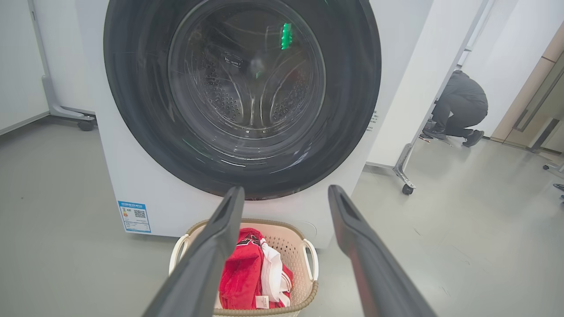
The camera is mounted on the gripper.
Query: If I drew a straight line from the spot at (135, 208) to the spot at (334, 138), how long would it be in centimeters? No need to be exact. Reply in plain English.
Result: It's about 49 cm.
Query: Depth check: is the spot at (98, 71) in front of the spot at (128, 132) from the camera's point of view? (Y/N)
Result: Y.
Query: What's the straight distance from the spot at (128, 132) over to the spot at (98, 71) in centimeters? No need to be exact. Reply in plain English.
Result: They're about 12 cm apart.
Query: How far does the spot at (261, 168) lie from the point of view of this shot in centimeters? No need to be exact. Reply in plain English.
Result: I'd say 47 cm.
Query: depth from camera for the spot at (135, 208)
I need it in centimeters. No need to be exact. Reply in plain English.
Result: About 51 cm from the camera.
